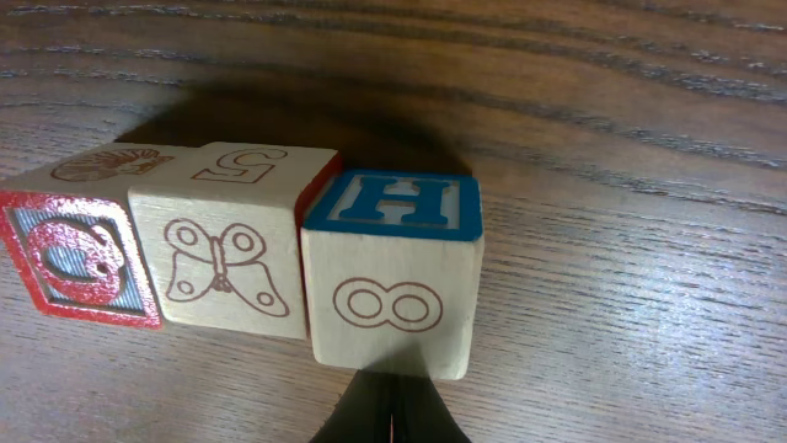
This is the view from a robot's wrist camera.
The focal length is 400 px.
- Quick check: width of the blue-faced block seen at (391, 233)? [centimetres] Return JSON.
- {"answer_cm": 2.9}
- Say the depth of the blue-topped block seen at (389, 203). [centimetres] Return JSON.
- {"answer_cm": 7.3}
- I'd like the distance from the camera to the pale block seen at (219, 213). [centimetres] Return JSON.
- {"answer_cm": 6.6}
